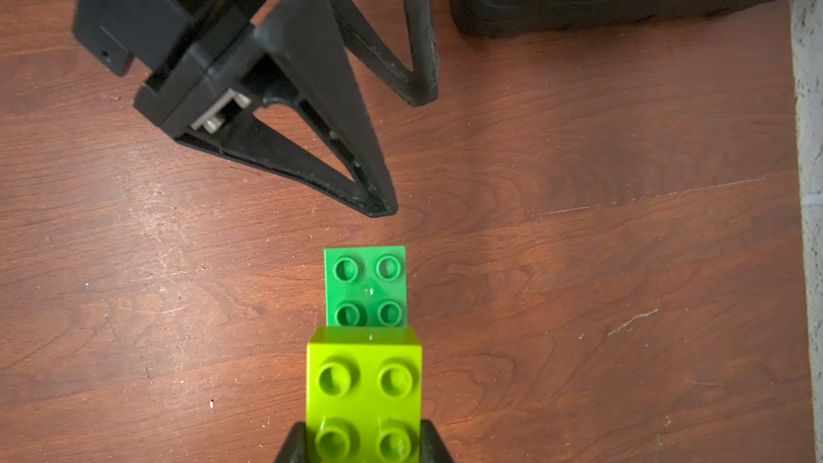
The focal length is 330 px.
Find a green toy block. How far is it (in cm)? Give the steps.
Position in the image: (362, 363)
Endpoints: (307, 439), (418, 440)
Span in pixels = √((418 − 307)² + (440 − 439)²) = 111 px
True span ≈ 2.9 cm
Distance = focal length × true span / span in pixels = 330 × 2.9 / 111 = 8.6 cm
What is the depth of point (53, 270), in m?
0.234
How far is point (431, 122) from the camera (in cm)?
25.8
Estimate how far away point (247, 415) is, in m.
0.256
